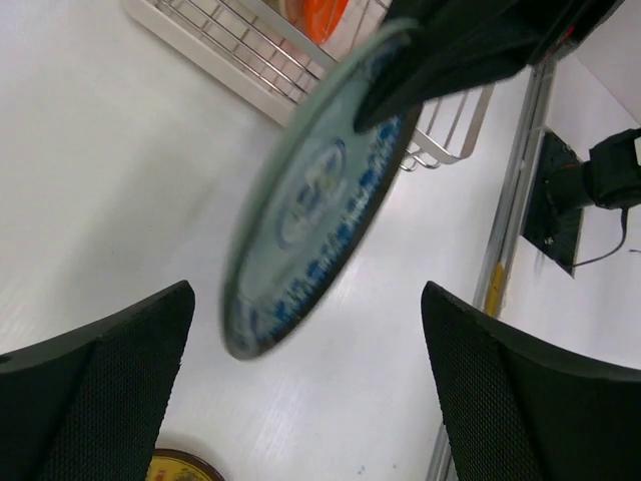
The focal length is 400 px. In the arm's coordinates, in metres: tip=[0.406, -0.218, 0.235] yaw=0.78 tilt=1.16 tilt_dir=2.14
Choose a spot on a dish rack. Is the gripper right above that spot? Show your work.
Dish rack: pixel (241, 40)
Going straight down, the gripper lands at: (277, 295)
Offset right in the image ≈ 0.009 m (measured parallel to the ground, though from here the point appears left of the landing spot)
Offset up in the image ≈ 0.256 m
Image right, in the arm's axes = (cos(yaw), sin(yaw)) = (cos(0.78), sin(0.78)) = (0.711, 0.703)
Image up, in the arm's axes = (-sin(yaw), cos(yaw)) = (-0.703, 0.711)
Move = offset right × image right + offset up × image up = 0.009 × (0.711, 0.703) + 0.256 × (-0.703, 0.711) = (-0.174, 0.188) m
Goal = tip + move = (0.406, -0.218) + (-0.174, 0.188) = (0.232, -0.030) m
Distance to move = √((-0.174)² + 0.188²) = 0.256 m
Lined up (within 0.02 m)? 0.256 ≥ 0.02, so no
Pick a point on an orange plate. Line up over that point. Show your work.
Orange plate: pixel (324, 14)
Going straight down, the gripper lands at: (277, 295)
Offset right in the image ≈ 0.076 m
Offset up in the image ≈ 0.277 m
Image right, in the arm's axes = (cos(yaw), sin(yaw)) = (cos(0.78), sin(0.78)) = (0.711, 0.703)
Image up, in the arm's axes = (-sin(yaw), cos(yaw)) = (-0.703, 0.711)
Move = offset right × image right + offset up × image up = 0.076 × (0.711, 0.703) + 0.277 × (-0.703, 0.711) = (-0.141, 0.250) m
Goal = tip + move = (0.406, -0.218) + (-0.141, 0.250) = (0.265, 0.032) m
Distance to move = √((-0.141)² + 0.250²) = 0.287 m
Lined up already (within 0.02 m)? 0.287 ≥ 0.02, so no
